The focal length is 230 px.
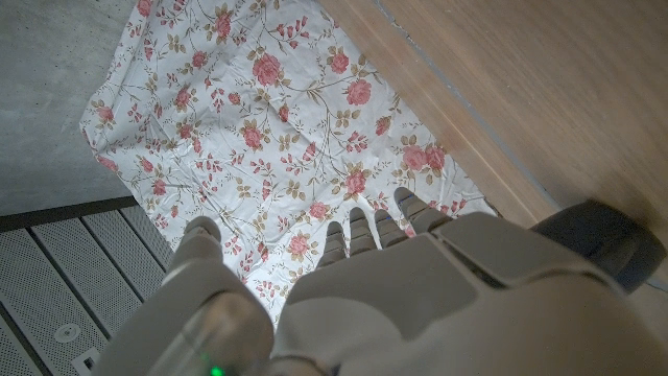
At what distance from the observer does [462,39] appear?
216mm

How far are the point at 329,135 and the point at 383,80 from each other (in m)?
0.181

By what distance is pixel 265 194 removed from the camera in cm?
70.3

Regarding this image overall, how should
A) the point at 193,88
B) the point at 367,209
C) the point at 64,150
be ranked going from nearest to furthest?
the point at 367,209, the point at 193,88, the point at 64,150

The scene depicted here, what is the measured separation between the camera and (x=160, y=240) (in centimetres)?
153.4

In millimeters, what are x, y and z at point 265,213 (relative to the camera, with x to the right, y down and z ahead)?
(-194, 55, 711)

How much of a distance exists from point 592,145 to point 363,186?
447 mm

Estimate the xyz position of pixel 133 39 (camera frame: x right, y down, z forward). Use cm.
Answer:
(-65.7, -47.8, 78.0)

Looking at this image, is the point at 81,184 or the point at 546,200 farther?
the point at 81,184

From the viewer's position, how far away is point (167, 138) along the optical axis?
2.515ft

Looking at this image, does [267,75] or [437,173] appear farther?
[267,75]

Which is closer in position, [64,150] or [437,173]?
[437,173]

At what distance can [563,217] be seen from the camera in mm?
223

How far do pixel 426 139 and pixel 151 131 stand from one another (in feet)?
2.866

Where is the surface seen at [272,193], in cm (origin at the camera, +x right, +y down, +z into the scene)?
(-16.7, -0.1, 69.5)

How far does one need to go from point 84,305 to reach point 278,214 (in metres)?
1.123

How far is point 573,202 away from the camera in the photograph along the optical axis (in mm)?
252

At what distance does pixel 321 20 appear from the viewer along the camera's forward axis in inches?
23.41

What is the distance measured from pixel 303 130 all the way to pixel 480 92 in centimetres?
46.3

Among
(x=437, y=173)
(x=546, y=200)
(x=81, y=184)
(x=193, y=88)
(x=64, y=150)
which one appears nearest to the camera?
(x=546, y=200)

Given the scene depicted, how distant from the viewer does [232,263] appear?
764mm

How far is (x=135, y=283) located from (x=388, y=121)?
4.996 feet

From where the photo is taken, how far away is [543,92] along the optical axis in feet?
0.591
